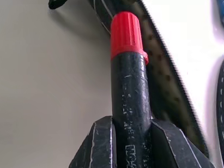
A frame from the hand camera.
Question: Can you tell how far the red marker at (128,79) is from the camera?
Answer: 0.097 meters

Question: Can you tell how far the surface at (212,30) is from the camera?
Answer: 0.415 meters

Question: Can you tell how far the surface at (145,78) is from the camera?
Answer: 0.103 meters

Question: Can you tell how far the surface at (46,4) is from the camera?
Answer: 0.207 meters

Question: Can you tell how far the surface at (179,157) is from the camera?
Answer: 0.062 meters

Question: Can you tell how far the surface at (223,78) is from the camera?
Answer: 0.362 meters

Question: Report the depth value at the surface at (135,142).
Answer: 0.077 meters

